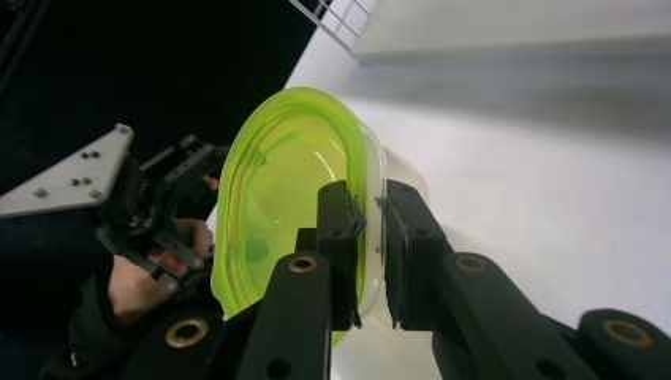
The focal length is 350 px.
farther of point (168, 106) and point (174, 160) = point (168, 106)
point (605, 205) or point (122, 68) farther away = point (122, 68)
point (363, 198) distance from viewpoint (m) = 0.115
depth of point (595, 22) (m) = 0.165
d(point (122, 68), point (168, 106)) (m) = 0.157
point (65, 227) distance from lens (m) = 0.971
